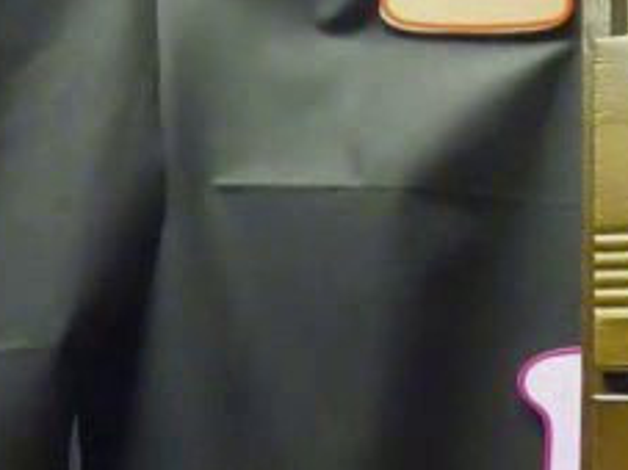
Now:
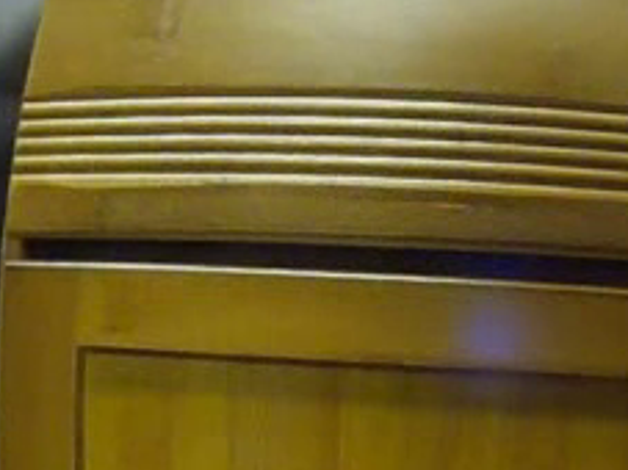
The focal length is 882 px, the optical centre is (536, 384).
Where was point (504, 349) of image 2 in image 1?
out of view
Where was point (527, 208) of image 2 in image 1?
out of view
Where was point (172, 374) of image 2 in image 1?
out of view
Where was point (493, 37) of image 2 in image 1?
out of view
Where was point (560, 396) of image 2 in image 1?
out of view
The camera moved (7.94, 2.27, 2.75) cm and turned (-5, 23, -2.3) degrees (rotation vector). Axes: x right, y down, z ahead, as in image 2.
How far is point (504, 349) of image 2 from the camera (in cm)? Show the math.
Match in image 1: out of view, so can't triangulate
Estimated depth ≈ 28.3 cm
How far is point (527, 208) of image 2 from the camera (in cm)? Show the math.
Match in image 1: out of view, so can't triangulate
Estimated depth ≈ 27.9 cm
